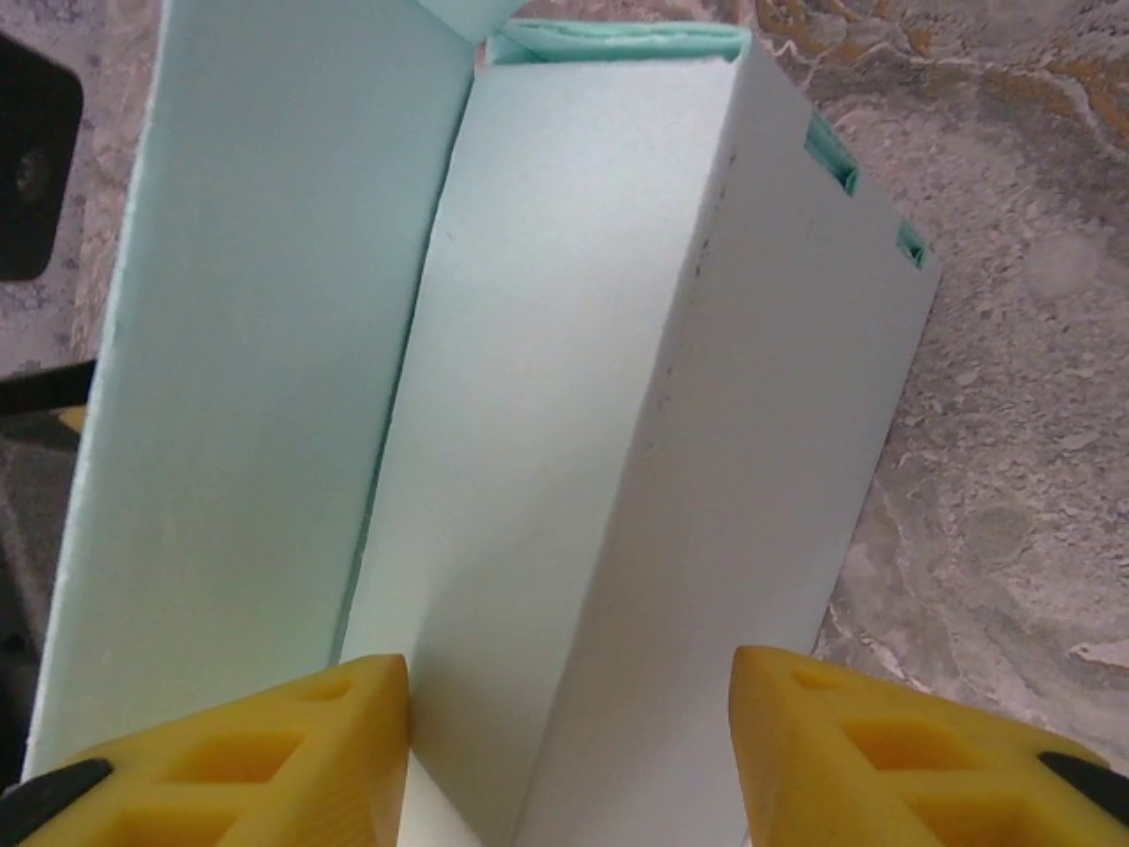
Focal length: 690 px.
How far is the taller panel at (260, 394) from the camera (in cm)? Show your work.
Actual span ≈ 3.6 cm
Edge pixels: (99, 363), (385, 418)
Apparent span = √((385 - 99)² + (418 - 363)²) = 291 px
Distance from the camera = focal length × actual span / apparent span = 690 × 3.6 / 291 = 8.5 cm
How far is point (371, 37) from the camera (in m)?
0.082
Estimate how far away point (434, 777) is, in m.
0.088
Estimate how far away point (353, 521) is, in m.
0.100
